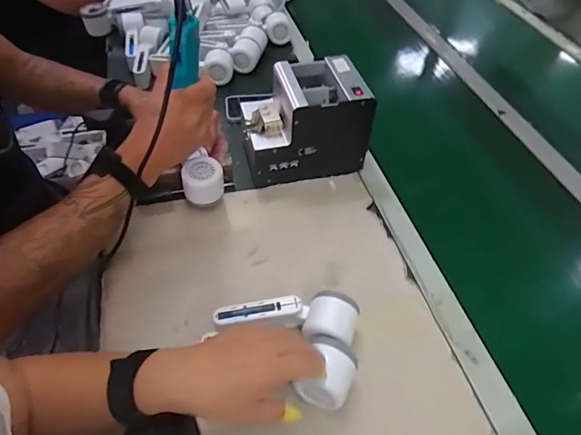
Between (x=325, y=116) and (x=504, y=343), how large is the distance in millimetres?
379

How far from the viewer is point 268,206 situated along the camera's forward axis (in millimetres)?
639

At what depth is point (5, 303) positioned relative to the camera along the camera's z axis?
43.4 centimetres

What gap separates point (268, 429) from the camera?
0.446m

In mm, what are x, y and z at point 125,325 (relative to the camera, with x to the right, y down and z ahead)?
(-196, 128, 501)

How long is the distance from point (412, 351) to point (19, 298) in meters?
0.442

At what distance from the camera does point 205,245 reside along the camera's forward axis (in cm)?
58.5

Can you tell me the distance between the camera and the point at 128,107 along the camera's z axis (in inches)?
25.21

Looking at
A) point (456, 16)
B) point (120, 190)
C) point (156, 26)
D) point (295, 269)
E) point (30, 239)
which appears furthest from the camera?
point (456, 16)

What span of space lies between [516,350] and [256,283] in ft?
1.105

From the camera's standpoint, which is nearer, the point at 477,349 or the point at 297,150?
the point at 477,349

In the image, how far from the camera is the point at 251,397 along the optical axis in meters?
0.350

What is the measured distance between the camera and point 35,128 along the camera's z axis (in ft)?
3.544

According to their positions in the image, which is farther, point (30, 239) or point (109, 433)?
point (30, 239)

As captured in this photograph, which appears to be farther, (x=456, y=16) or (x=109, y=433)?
(x=456, y=16)

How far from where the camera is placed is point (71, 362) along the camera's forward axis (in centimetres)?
38.5

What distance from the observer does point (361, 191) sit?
0.668 metres

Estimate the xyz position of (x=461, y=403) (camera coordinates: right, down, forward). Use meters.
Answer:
(0.190, 0.206, 0.467)

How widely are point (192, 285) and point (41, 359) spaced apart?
0.195 metres

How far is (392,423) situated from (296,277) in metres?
0.204

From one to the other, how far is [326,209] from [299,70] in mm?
226

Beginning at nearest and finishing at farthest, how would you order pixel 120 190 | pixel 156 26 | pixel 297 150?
1. pixel 120 190
2. pixel 297 150
3. pixel 156 26

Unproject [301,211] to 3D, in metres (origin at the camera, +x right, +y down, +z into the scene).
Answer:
(0.016, -0.010, 0.639)
